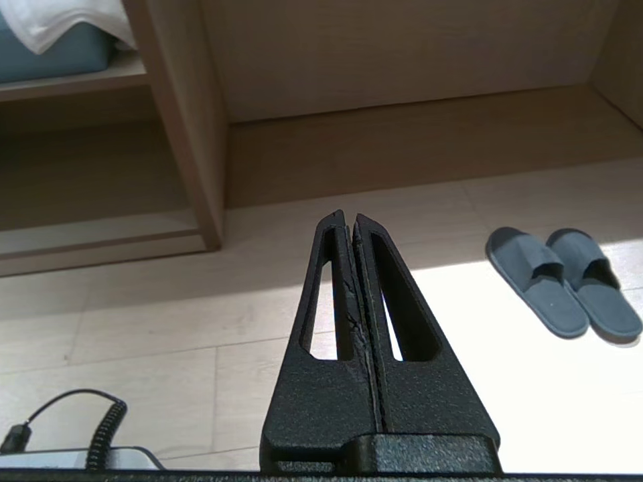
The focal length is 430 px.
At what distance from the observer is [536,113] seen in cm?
128.8

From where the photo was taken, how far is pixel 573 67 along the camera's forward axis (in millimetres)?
1336

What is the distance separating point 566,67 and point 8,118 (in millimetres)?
1651

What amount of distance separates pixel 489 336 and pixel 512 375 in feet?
0.269

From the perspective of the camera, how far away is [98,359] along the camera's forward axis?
32.30 inches

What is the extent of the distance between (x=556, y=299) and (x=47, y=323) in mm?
1025

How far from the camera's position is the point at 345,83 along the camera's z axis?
4.232 feet

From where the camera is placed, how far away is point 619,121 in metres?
1.238

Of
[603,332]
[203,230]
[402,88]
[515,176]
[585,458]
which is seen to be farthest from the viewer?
[402,88]

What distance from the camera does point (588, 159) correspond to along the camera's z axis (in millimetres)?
1136

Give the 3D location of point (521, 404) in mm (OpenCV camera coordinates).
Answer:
(336, 275, 725)

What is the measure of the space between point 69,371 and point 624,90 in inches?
61.54

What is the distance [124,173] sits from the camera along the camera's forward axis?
108.7 centimetres

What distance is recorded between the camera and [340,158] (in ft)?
3.936

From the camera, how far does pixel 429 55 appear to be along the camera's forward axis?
1258 mm

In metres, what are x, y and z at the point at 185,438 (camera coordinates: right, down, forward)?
(-0.226, 0.329, 0.713)

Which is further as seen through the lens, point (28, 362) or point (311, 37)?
point (311, 37)

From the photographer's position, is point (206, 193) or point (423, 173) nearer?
point (206, 193)

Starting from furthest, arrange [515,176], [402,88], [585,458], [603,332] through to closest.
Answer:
[402,88]
[515,176]
[603,332]
[585,458]

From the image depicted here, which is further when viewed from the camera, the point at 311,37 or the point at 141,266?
the point at 311,37

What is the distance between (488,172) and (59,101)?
3.861 ft

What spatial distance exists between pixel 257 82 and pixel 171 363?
32.68 inches

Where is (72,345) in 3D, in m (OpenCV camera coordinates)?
(-0.493, 0.206, 0.846)
